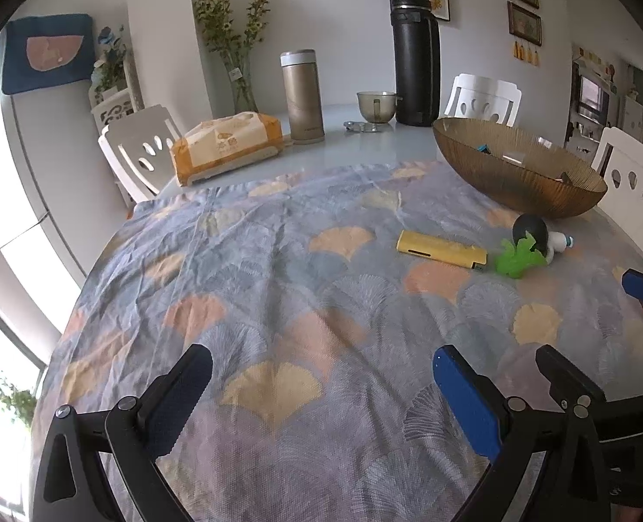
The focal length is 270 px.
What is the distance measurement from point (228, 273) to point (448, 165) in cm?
35.1

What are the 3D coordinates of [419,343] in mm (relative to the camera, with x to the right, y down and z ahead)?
(62, 51, 155)

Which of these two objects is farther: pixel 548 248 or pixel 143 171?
pixel 143 171

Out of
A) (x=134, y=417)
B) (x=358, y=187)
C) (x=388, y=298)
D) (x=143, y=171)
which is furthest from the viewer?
(x=143, y=171)

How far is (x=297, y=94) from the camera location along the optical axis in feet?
1.456

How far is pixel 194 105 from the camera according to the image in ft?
2.316

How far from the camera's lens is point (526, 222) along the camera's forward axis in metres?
0.194

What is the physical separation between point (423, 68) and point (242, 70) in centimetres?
62.0

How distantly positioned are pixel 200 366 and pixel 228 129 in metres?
0.424

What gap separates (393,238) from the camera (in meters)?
0.239

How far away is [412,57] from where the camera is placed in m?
0.469

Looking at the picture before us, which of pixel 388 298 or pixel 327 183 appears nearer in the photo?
pixel 388 298

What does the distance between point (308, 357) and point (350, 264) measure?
89 millimetres

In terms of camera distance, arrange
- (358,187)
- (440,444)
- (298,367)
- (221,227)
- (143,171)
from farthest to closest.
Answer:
1. (143,171)
2. (358,187)
3. (221,227)
4. (298,367)
5. (440,444)

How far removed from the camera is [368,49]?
0.789 metres

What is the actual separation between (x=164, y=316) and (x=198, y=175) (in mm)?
291

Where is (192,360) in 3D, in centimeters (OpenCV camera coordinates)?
(-5.0, 3.8, 9.0)

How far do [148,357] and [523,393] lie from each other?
10.05 inches

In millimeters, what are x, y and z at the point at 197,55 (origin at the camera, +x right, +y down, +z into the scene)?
(-392, -658, 595)

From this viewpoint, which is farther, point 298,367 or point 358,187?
point 358,187

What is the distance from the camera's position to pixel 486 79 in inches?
24.35

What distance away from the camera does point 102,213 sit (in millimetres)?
803

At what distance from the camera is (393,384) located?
13.6cm
